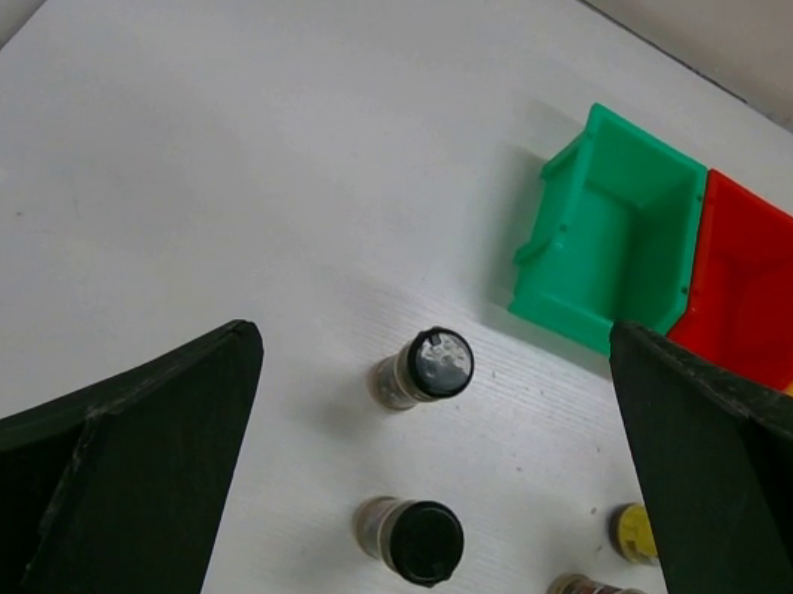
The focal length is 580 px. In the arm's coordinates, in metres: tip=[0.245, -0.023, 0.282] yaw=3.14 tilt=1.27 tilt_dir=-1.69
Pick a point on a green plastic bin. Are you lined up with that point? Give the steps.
Green plastic bin: pixel (606, 259)
Spot straight below the gripper: (310, 429)
Offset right in the image ~ 0.250 m
Offset up in the image ~ 0.154 m
Image right, in the arm's axes = (cos(yaw), sin(yaw)) = (cos(3.14), sin(3.14)) = (-1.000, 0.002)
Image up, in the arm's axes = (-sin(yaw), cos(yaw)) = (-0.002, -1.000)
Move = offset right * image right + offset up * image up = 0.250 * (-1.000, 0.002) + 0.154 * (-0.002, -1.000) = (-0.250, -0.153) m
Target = tip + move = (0.245, -0.023) + (-0.250, -0.153) = (-0.005, -0.176) m
Distance to move = sqrt((-0.250)**2 + (-0.153)**2) = 0.293 m
Lined up (within 0.02 m)? 0.293 >= 0.02, so no
